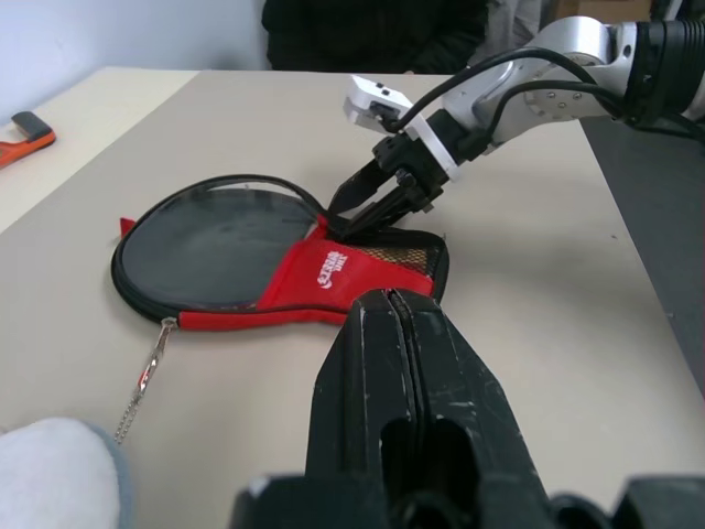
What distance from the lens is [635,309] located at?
313mm

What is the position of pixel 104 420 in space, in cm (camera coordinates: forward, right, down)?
(26.3, -15.2, 9.4)

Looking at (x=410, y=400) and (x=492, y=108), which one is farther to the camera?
(x=492, y=108)

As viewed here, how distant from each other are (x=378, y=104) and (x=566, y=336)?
214 mm

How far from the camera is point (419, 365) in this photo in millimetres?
67

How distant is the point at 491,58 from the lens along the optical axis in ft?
0.949

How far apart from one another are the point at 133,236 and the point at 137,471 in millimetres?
222

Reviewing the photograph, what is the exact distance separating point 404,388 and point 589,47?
0.960 ft

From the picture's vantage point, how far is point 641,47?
0.856 ft

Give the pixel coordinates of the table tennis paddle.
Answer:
[215, 237]

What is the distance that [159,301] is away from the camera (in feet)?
1.083

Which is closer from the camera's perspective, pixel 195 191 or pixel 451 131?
pixel 451 131

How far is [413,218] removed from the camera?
39.8 centimetres

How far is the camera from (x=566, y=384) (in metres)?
0.271

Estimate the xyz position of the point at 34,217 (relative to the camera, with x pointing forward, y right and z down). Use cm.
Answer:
(43.4, -32.1, -5.1)

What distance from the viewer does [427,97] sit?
0.307 m

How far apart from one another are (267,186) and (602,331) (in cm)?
32.5

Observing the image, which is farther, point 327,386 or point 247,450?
point 247,450
